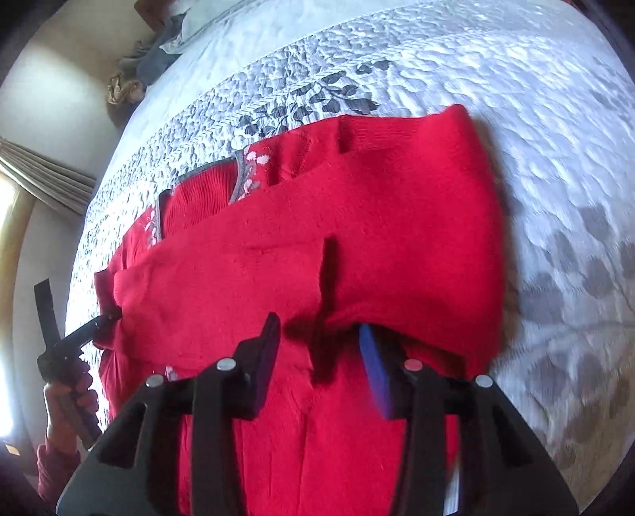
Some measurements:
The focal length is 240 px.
Operator: Compute the depth of the surface at x=385, y=82 in camera coordinates. Give it in inches. Number only.
Robot: 6.7
Operator: how far is it the surface at x=370, y=396 to the surface at x=385, y=82
Give it in inches. Number only.
Robot: 9.4
Operator: Can you tell if the surface at x=393, y=211 is closer to the camera than the surface at x=416, y=368? Return a boolean.
Robot: False
Operator: Say whether the surface at x=295, y=366 is located less than 10 inches from the camera that shot this. Return a boolean.
Robot: True
Operator: From the camera, how far is the surface at x=370, y=396? Give it in inches. Number only.
Robot: 4.2
Operator: Under 2 inches from the camera, the surface at x=466, y=371? Return a boolean.
Robot: False
